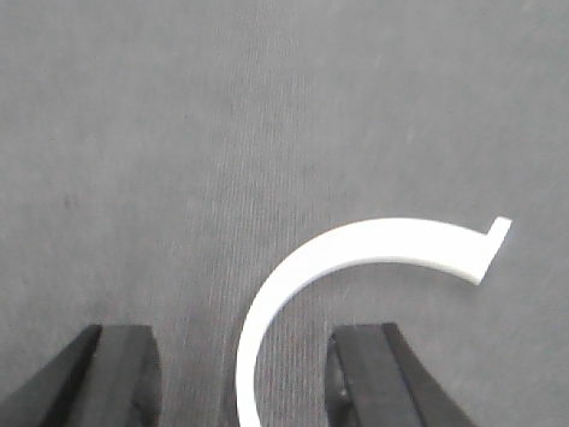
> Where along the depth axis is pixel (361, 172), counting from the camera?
The depth is 36.0cm.
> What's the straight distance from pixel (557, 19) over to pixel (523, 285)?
Straight line: 24.1cm.
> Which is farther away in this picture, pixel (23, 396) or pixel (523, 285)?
It's pixel (523, 285).
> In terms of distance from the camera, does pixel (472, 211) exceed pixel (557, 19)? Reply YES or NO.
NO
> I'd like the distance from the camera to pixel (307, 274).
It's about 30.9cm away.
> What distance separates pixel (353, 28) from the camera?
It's about 43.9cm away.
